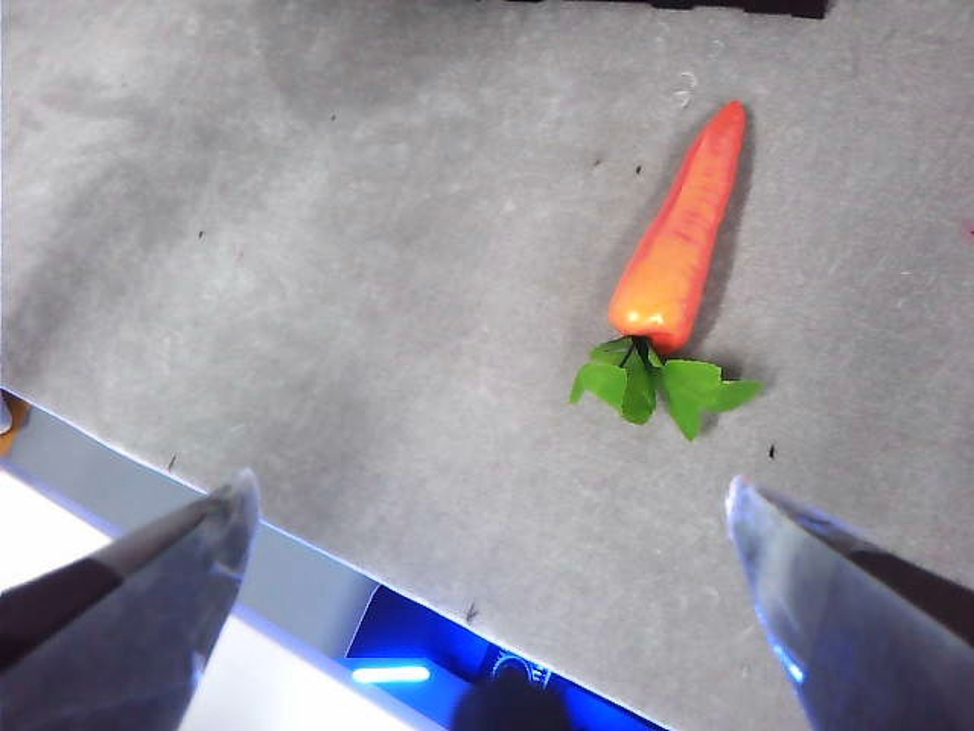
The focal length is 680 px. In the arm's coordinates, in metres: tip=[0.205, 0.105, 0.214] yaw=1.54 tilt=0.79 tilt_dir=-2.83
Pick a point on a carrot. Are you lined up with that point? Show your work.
Carrot: pixel (658, 296)
Spot straight below the gripper: (636, 573)
Error right in the image ≈ 0.022 m
Error up in the image ≈ 0.119 m
Image right, in the arm's axes = (cos(yaw), sin(yaw)) = (cos(1.54), sin(1.54)) = (0.031, 1.000)
Image up, in the arm's axes = (-sin(yaw), cos(yaw)) = (-1.000, 0.031)
Move = error right · image right + error up · image up = 0.022 · (0.031, 1.000) + 0.119 · (-1.000, 0.031) = (-0.118, 0.026) m
New position = tip + move = (0.205, 0.105) + (-0.118, 0.026) = (0.087, 0.131) m
Distance to move = √((-0.118)² + 0.026²) = 0.121 m
Lined up (within 0.02 m)? 0.121 ≥ 0.02, so no
